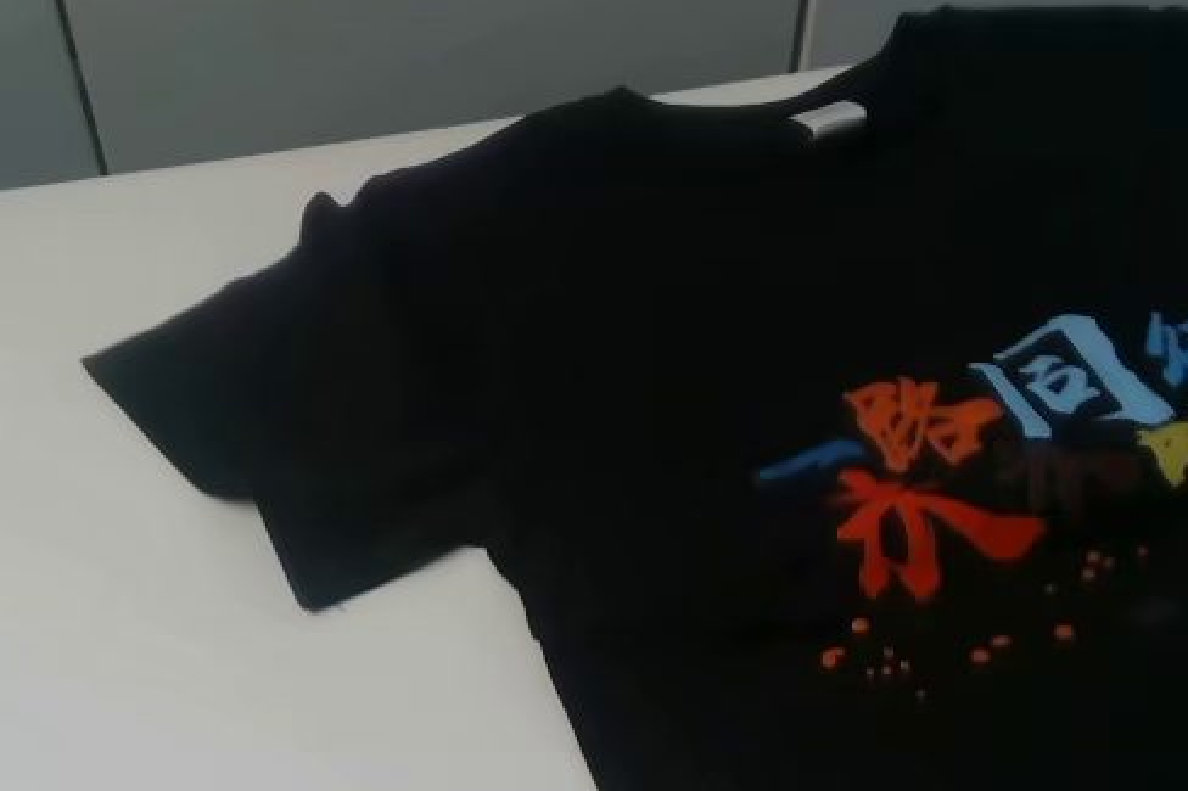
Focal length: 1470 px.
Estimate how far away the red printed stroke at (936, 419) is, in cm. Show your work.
Actual size ≈ 5.0 cm
Opposite edges: (862, 430), (1002, 411)
Size in the image = √((1002 - 862)² + (430 - 411)²) = 141 px
Depth = focal length · actual size / size in the image = 1470 · 5.0 / 141 = 52.1 cm
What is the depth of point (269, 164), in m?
0.66
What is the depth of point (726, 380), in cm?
55.3
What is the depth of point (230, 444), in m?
0.54
